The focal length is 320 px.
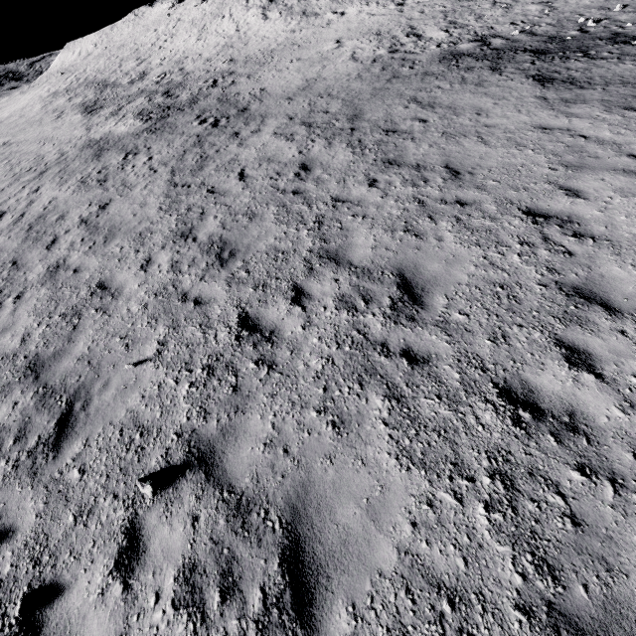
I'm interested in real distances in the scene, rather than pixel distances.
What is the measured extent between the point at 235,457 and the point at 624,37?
63.6 ft

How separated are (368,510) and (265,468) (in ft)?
4.19

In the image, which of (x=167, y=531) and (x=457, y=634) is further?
(x=167, y=531)

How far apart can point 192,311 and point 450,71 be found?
14.5 metres

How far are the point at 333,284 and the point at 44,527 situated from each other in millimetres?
5177

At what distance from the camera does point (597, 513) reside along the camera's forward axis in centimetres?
302

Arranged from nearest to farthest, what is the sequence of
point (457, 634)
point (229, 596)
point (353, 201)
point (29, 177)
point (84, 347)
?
point (457, 634), point (229, 596), point (84, 347), point (353, 201), point (29, 177)

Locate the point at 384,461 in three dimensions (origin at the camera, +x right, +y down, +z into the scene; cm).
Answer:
(76, 165, 366)

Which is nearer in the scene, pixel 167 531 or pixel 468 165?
pixel 167 531

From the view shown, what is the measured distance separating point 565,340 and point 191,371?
5.43 meters

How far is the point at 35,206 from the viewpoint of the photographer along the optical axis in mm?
11570

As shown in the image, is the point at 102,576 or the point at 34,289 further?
the point at 34,289

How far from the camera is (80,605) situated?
329 centimetres

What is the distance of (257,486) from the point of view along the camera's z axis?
147 inches

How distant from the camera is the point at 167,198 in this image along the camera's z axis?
9.72 metres

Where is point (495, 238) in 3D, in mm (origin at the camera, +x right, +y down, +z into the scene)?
(3251, -1448, 5828)

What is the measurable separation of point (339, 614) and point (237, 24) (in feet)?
135

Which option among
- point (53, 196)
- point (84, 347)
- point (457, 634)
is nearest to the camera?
point (457, 634)

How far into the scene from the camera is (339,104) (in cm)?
1262

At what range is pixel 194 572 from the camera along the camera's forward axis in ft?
10.8

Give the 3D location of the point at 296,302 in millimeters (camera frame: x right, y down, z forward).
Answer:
(-381, -275, 5668)

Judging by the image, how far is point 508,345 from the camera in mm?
4359

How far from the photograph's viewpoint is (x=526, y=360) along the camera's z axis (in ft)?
13.7
